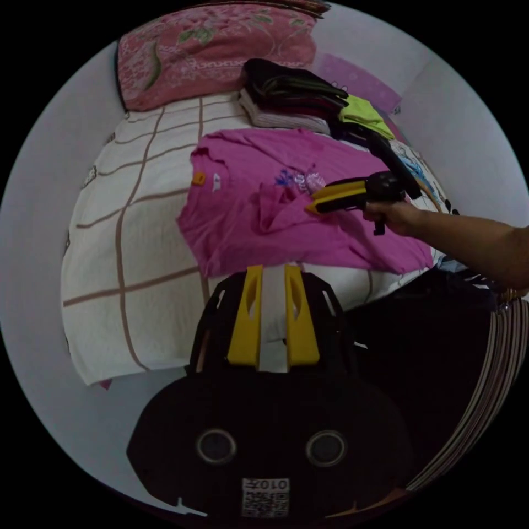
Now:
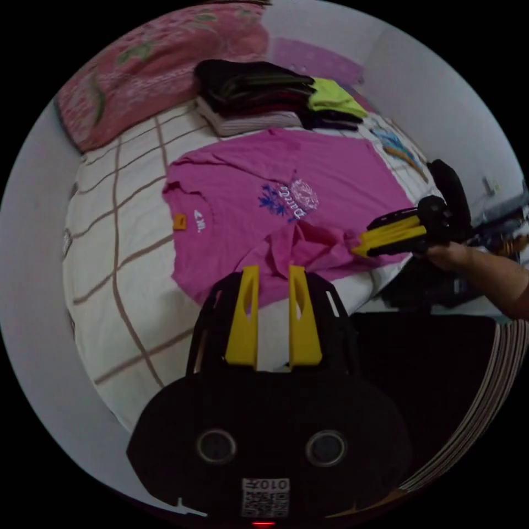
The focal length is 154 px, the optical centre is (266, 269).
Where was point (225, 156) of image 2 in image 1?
[254, 140]
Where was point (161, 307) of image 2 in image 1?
[155, 246]
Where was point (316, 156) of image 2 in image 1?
[336, 160]
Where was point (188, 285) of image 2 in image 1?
[188, 230]
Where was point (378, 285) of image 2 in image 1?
[376, 289]
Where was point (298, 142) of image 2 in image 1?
[323, 145]
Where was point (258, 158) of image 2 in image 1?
[282, 148]
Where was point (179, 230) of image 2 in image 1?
[196, 185]
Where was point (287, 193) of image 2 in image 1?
[302, 180]
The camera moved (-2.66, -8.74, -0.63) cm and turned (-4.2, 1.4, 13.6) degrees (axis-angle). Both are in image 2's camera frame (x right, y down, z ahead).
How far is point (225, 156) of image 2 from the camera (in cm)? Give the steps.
Match in image 1: (254, 140)
Lens distortion: too large to triangulate
Depth ~ 33.6 cm
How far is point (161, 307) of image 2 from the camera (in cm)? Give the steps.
Match in image 1: (155, 246)
Lens distortion: too large to triangulate
Depth ~ 26.3 cm
